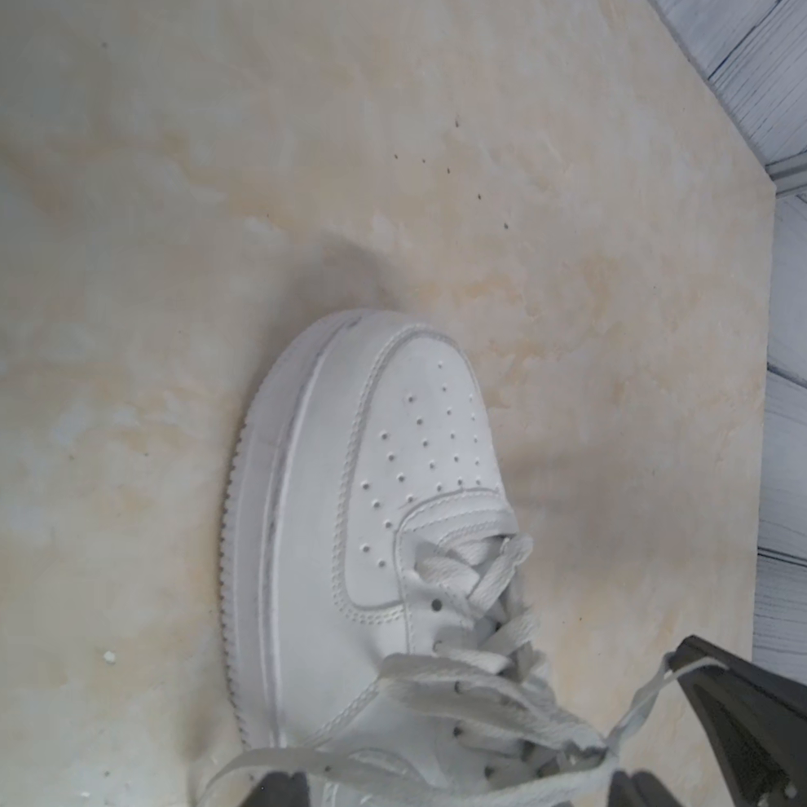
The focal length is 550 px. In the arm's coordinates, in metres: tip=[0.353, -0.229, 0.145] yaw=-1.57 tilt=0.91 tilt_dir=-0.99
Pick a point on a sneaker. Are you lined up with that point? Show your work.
Sneaker: pixel (388, 509)
Going straight down, the gripper lands at: (167, 633)
Gap right in the picture ≈ 0.050 m
Gap up in the picture ≈ 0.039 m
Picture right, in the arm's axes = (cos(yaw), sin(yaw)) = (cos(-1.57), sin(-1.57)) = (0.001, -1.000)
Picture up, in the arm's axes = (-sin(yaw), cos(yaw)) = (1.000, 0.001)
Move = gap right × picture right + gap up × picture up = 0.050 × (0.001, -1.000) + 0.039 × (1.000, 0.001) = (0.039, -0.050) m
Target = tip + move = (0.353, -0.229) + (0.039, -0.050) = (0.392, -0.279) m
Length of the move = √(0.039² + (-0.050)²) = 0.063 m
Lined up (within 0.02 m)? 0.063 ≥ 0.02, so no
